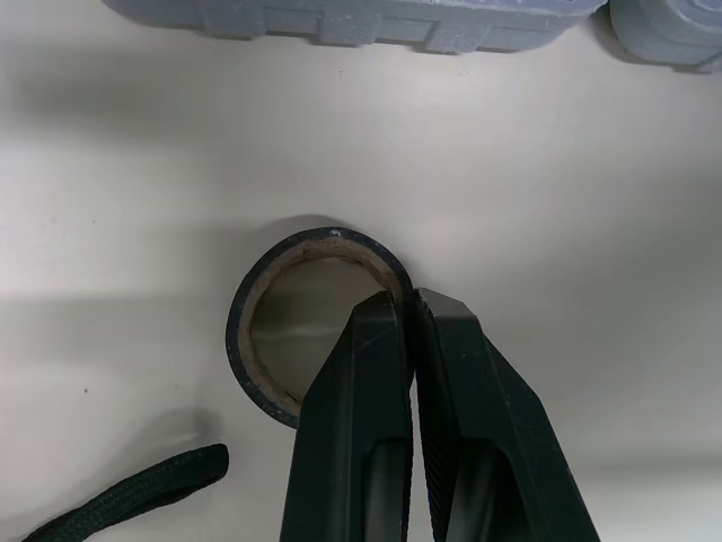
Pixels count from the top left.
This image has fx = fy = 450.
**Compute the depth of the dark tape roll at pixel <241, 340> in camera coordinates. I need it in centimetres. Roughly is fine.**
About 9 centimetres from the camera.

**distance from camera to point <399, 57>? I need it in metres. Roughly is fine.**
Somewhere near 0.10 metres.

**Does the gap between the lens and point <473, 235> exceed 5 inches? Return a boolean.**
false

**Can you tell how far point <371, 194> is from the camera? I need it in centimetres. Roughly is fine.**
Its depth is about 10 centimetres.

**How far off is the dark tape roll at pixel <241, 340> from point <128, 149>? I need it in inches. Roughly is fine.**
It comes to 2 inches.

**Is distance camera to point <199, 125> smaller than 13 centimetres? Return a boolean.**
true

